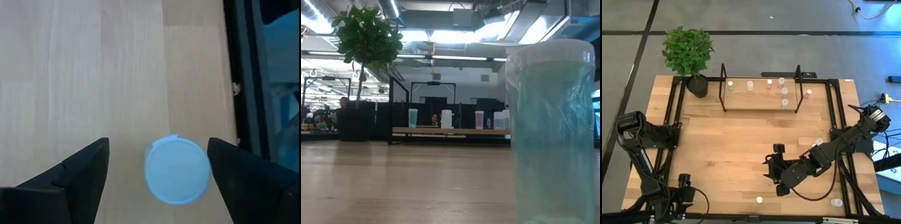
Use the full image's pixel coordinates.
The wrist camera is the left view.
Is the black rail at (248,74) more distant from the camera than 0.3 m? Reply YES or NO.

NO.

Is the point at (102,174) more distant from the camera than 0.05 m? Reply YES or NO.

YES.

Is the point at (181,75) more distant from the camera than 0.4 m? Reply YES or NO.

NO.

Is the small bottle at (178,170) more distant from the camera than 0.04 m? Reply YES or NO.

YES.

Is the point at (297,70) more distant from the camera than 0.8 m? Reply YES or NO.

NO.

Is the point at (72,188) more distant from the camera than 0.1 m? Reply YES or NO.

NO.

